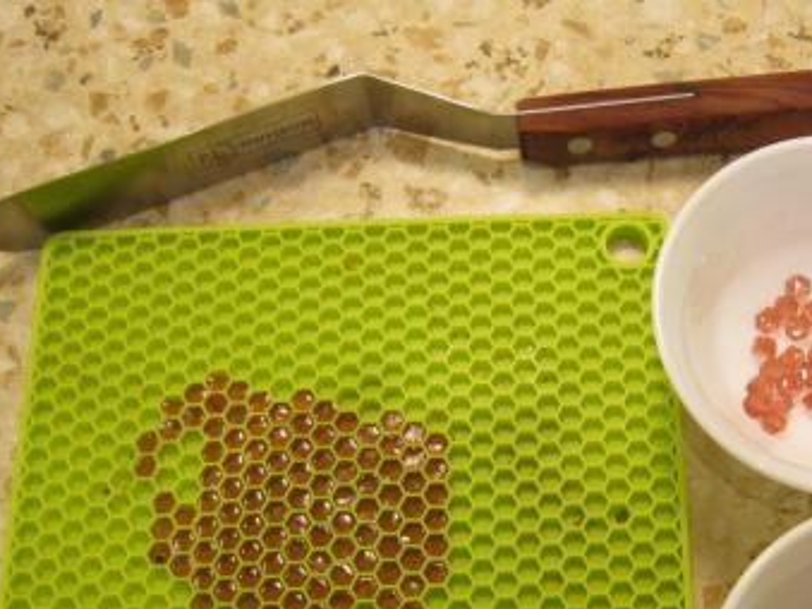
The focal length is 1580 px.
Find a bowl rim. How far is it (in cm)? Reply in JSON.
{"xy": [796, 471], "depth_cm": 37.2}
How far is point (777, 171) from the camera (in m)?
0.408
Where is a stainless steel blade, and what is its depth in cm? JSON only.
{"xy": [231, 157], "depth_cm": 43.8}
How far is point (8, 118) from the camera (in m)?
0.452
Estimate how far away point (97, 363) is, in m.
0.427
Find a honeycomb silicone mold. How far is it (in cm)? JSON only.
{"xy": [365, 351], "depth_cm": 42.5}
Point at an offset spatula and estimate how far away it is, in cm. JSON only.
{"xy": [468, 125], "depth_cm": 43.7}
